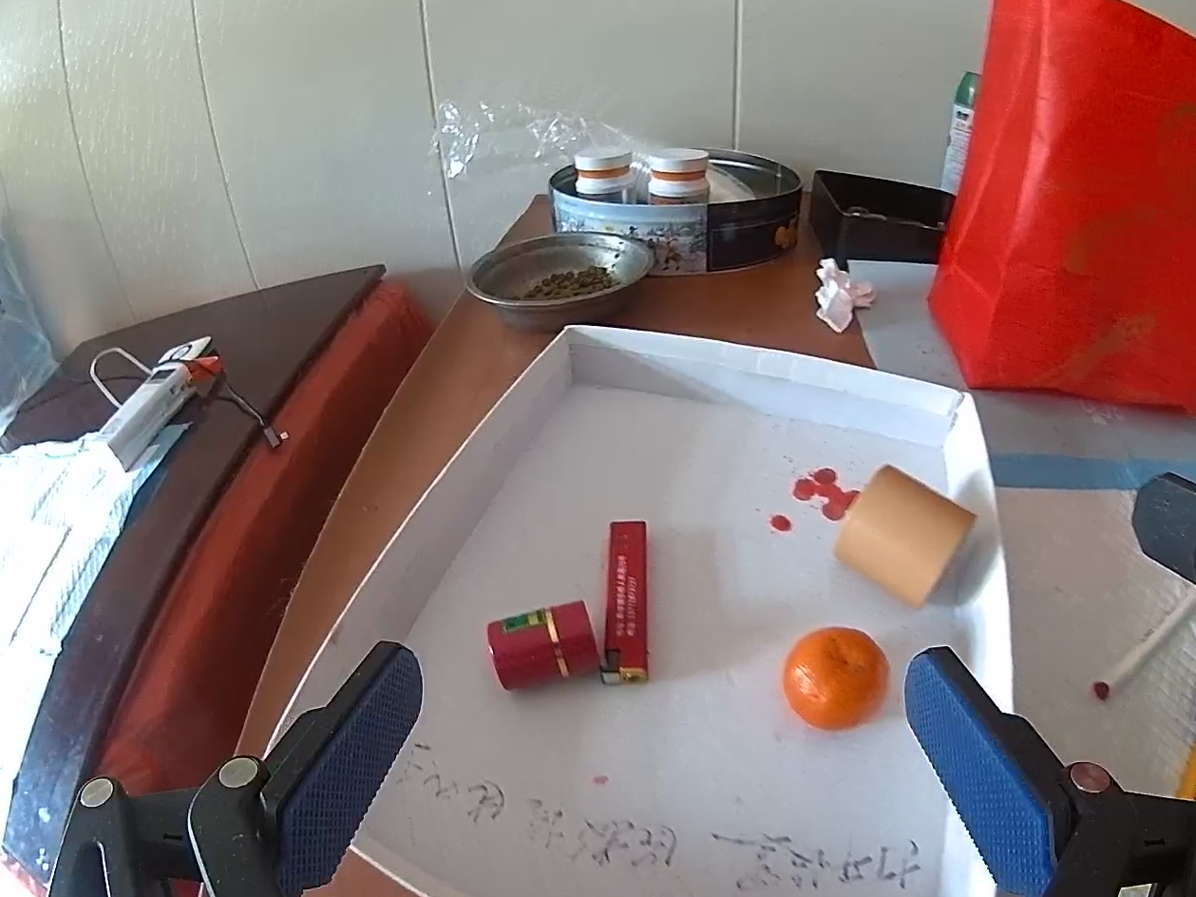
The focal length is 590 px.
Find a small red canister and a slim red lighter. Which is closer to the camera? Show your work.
Small red canister: at (542, 658), depth ≈ 21.2 cm
Slim red lighter: at (625, 601), depth ≈ 24.4 cm
Comparison: 21.2 < 24.4
Answer: small red canister
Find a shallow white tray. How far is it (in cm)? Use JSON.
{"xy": [481, 453], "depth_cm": 28.9}
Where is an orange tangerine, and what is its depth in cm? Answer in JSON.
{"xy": [834, 678], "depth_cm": 19.8}
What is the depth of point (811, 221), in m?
0.60
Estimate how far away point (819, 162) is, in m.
0.66
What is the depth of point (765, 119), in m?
0.62
